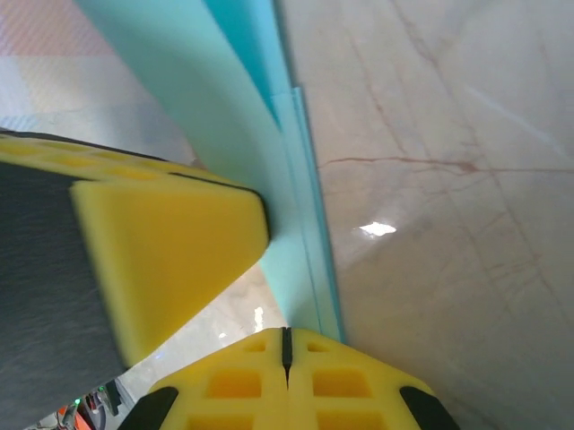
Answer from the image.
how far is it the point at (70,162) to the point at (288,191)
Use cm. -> 4.7
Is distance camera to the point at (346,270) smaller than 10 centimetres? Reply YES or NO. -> YES.
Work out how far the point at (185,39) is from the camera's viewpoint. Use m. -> 0.091
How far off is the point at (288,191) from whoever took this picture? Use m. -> 0.080
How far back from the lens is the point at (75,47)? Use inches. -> 5.8
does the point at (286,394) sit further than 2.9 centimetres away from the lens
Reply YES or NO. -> YES.
